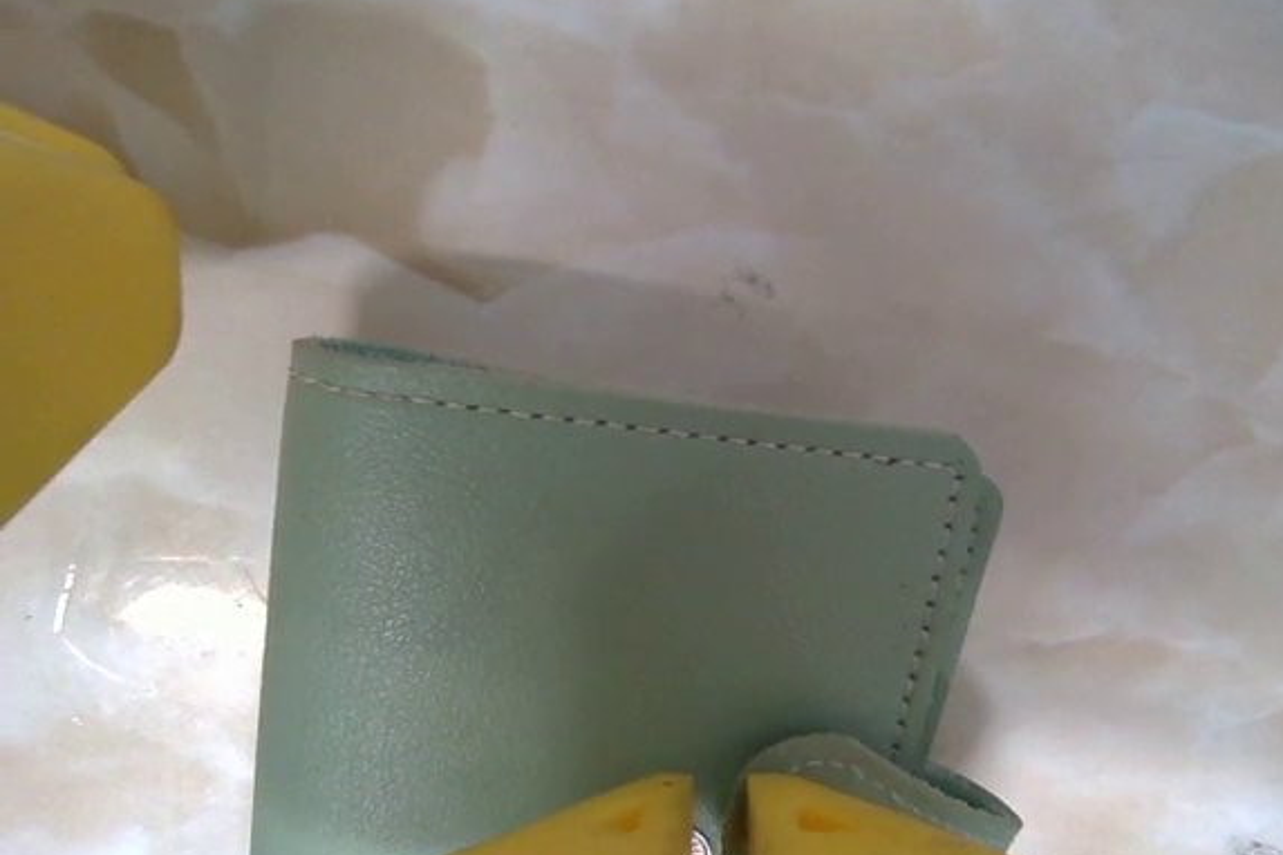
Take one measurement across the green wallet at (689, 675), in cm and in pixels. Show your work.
True size ≈ 7.4 cm
Edges: (267, 652), (946, 690)
Size in pixels = √((946 - 267)² + (690 - 652)²) = 680 px
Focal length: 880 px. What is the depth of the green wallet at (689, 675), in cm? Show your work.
Distance from the camera = focal length · true size / size in pixels = 880 · 7.4 / 680 = 9.6 cm
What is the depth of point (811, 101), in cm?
9.5
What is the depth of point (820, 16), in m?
0.092
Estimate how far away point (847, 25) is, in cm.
9.3
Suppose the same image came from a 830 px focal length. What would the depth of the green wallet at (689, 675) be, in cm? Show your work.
Distance from the camera = focal length · true size / size in pixels = 830 · 7.4 / 680 = 9.0 cm
